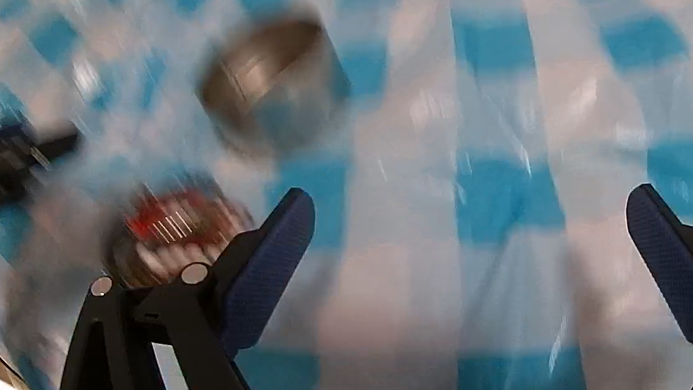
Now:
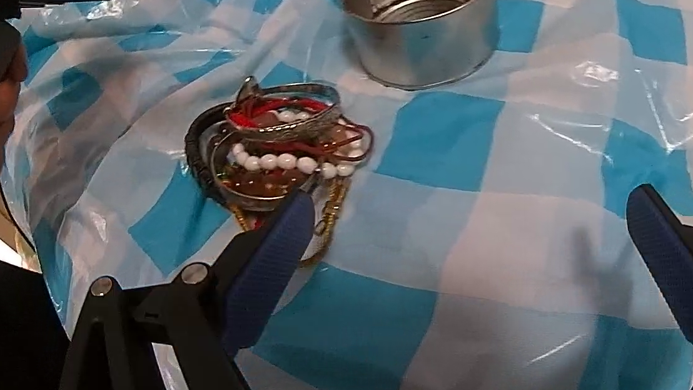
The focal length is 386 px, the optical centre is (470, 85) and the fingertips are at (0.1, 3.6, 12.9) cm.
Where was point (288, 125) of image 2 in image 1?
[177, 218]
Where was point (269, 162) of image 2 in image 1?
[169, 257]
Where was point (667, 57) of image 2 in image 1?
[513, 67]
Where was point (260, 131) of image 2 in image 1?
[156, 230]
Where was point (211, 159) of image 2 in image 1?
[124, 267]
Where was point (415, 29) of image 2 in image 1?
[263, 103]
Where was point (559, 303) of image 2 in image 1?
[428, 344]
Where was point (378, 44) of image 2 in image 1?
[237, 125]
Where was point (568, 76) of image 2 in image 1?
[411, 114]
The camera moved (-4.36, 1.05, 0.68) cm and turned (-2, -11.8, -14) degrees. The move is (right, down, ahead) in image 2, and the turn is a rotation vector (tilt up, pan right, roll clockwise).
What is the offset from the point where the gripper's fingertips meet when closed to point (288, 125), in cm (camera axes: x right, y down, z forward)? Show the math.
In image 1: (177, 218)
Lens distortion: too large to triangulate
Estimated depth ≈ 16.6 cm
Right of the camera ≈ -8.6 cm
Down from the camera ≈ 1.9 cm
From the fingertips = (right, down, depth) − fingertips = (-8.6, 1.9, 16.6) − (0.1, 3.6, 12.9) = (-8.7, -1.7, 3.7) cm
Between the fingers? no
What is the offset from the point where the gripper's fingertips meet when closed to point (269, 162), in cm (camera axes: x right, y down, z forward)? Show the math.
In image 1: (169, 257)
Lens distortion: too large to triangulate
Estimated depth ≈ 15.8 cm
Right of the camera ≈ -9.3 cm
Down from the camera ≈ 3.6 cm
From the fingertips = (right, down, depth) − fingertips = (-9.3, 3.6, 15.8) − (0.1, 3.6, 12.9) = (-9.4, 0.0, 2.9) cm
Between the fingers? no
